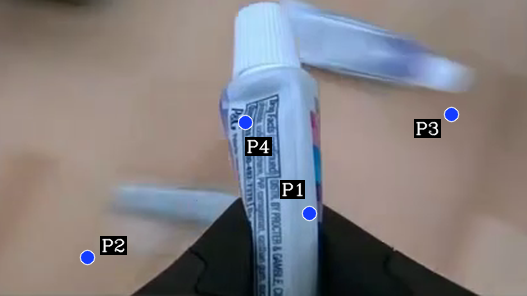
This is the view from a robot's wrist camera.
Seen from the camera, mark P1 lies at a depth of 86 millimetres.
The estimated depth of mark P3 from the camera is 227 millimetres.
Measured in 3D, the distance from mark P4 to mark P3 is 172 millimetres.
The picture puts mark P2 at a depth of 195 millimetres.
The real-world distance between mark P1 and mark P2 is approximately 150 millimetres.
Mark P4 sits 91 millimetres from the camera.
